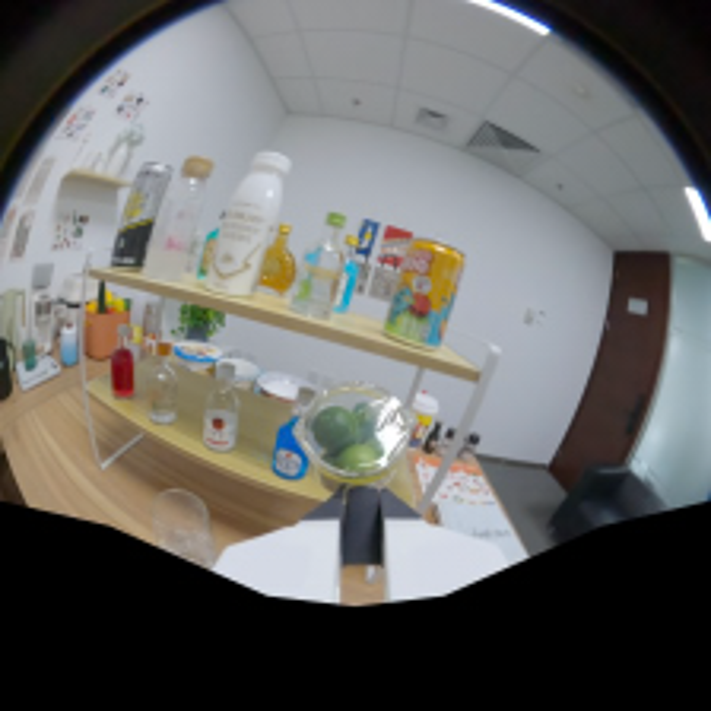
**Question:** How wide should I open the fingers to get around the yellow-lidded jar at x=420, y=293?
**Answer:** ~4.9 centimetres

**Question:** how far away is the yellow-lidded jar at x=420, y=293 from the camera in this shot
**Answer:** ~21.9 centimetres

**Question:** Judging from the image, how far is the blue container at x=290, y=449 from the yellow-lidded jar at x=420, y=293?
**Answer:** ~18.8 centimetres

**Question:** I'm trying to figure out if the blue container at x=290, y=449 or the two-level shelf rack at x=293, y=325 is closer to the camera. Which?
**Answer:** the two-level shelf rack

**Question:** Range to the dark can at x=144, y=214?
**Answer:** ~22.0 centimetres

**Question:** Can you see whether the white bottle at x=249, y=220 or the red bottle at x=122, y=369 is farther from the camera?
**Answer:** the red bottle

